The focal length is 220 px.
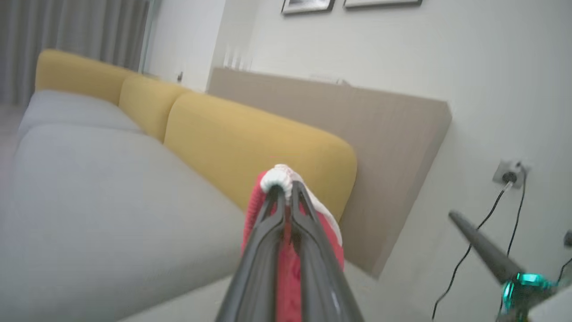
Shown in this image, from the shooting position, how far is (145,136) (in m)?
1.217

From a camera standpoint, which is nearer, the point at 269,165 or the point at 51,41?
the point at 269,165

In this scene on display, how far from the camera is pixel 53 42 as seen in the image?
2.133 m

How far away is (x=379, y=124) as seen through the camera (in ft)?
2.706

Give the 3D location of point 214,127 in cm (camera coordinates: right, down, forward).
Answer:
(-32.3, -19.9, 98.6)

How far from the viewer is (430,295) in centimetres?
91.0

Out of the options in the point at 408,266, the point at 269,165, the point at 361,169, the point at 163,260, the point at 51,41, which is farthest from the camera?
the point at 51,41

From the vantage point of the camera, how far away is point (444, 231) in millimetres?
890

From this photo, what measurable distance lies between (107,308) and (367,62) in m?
1.332

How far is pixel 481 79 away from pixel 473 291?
83.4 centimetres

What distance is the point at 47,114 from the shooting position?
105.1cm

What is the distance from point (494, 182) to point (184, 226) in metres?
1.077

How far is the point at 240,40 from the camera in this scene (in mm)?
1669

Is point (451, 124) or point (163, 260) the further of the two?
point (451, 124)

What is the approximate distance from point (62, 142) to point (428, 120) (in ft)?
4.264

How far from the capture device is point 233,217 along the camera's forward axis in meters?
0.680

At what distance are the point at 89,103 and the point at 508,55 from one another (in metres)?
2.439

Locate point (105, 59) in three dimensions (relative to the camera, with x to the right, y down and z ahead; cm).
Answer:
(-215.0, -133.2, 249.1)

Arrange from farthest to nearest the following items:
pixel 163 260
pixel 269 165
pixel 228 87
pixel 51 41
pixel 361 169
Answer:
1. pixel 51 41
2. pixel 228 87
3. pixel 361 169
4. pixel 269 165
5. pixel 163 260

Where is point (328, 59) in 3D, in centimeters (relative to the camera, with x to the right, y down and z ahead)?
(24.6, -66.3, 127.9)

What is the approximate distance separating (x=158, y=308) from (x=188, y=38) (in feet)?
6.985

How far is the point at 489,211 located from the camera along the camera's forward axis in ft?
2.630

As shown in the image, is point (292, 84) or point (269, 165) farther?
point (292, 84)
